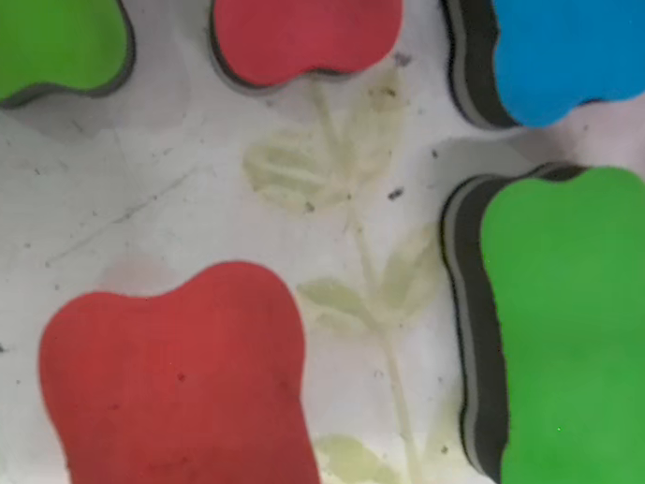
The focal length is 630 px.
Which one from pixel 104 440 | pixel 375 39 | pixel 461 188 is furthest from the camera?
pixel 461 188

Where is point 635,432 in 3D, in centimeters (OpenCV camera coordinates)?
(6.8, 4.0, 15.3)

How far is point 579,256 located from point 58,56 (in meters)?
0.12

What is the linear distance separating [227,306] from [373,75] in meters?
0.08

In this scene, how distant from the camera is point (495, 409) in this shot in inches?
5.97

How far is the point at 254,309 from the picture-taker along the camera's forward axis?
0.09 m

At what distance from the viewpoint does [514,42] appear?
5.35 inches

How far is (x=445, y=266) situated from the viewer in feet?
0.53

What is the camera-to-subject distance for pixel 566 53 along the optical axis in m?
0.14

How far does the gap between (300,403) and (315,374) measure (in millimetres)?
71

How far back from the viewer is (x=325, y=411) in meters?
0.16

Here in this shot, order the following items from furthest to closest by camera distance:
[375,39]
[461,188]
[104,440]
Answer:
[461,188] → [375,39] → [104,440]

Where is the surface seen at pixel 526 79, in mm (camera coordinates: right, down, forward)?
(40, -31, 138)

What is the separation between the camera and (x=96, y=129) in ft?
0.46

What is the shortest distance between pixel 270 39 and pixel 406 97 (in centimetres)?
4.1

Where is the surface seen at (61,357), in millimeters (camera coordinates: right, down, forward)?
(-36, 15, 81)

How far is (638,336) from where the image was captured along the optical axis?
0.15 m

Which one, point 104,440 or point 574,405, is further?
point 574,405

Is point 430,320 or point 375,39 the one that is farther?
point 430,320

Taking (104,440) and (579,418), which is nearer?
(104,440)

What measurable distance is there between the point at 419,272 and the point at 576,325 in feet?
0.12

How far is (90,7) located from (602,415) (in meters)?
0.14

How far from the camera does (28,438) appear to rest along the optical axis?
143mm
